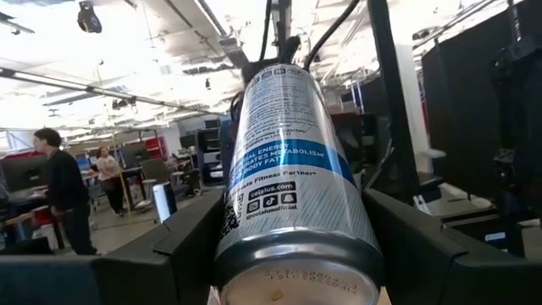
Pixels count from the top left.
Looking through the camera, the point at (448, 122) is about 9 feet away.
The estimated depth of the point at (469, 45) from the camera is 8 feet.
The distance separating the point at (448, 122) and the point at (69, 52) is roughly 16 feet.
